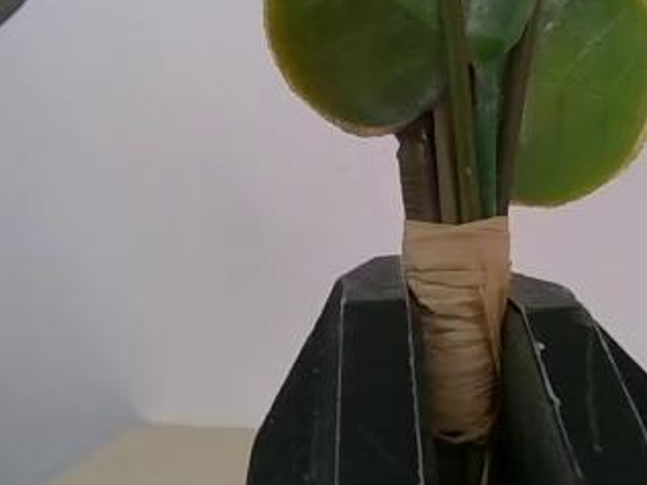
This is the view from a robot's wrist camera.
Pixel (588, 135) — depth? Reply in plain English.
The camera depth at pixel (588, 135) is 8.8 centimeters.
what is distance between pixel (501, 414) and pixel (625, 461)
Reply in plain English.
Pixel (501, 414) and pixel (625, 461) sit about 2.0 centimeters from each other.
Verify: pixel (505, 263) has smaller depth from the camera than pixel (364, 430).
No.
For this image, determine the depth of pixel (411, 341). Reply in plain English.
The range from the camera to pixel (411, 341) is 7.5 centimeters.
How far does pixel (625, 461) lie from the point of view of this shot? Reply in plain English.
The camera depth at pixel (625, 461) is 6.3 centimeters.
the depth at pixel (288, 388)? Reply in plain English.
From the lens, pixel (288, 388) is about 7.4 centimeters away.
